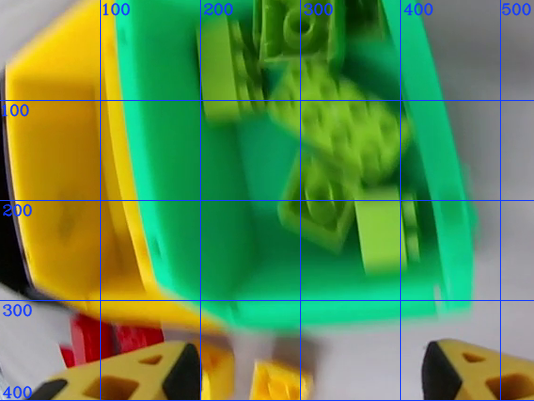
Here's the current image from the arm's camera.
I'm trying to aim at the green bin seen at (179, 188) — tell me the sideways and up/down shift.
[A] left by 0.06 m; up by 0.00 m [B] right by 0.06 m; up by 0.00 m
[A]

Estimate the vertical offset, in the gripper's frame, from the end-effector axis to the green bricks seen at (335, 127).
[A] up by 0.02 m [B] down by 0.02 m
[A]

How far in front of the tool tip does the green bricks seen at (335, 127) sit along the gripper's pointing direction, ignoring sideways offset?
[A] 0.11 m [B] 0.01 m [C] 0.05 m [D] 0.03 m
[A]

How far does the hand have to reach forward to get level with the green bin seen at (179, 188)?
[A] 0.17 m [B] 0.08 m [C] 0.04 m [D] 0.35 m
[B]

